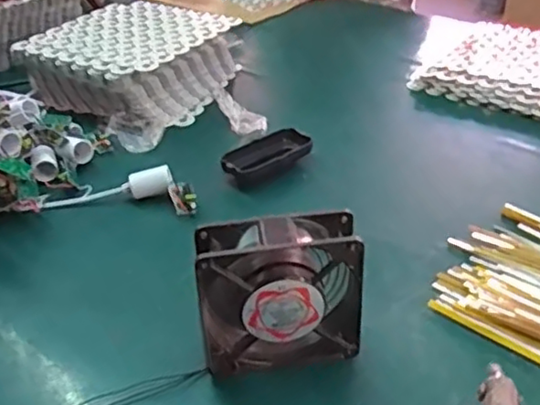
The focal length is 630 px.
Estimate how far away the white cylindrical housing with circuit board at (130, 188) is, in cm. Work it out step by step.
Opposite edges: (40, 204), (196, 210)
Physical size ~ 17.1 cm
Size in pixels = sqrt((196 - 40)**2 + (210 - 204)**2) = 156 px
Distance from the camera = focal length * physical size / size in pixels = 630 * 17.1 / 156 = 69.1 cm
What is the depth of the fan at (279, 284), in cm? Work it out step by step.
Opposite edges: (197, 294), (362, 294)
Physical size ~ 12.6 cm
Size in pixels = 362 - 197 = 165 px
Distance from the camera = focal length * physical size / size in pixels = 630 * 12.6 / 165 = 48.1 cm
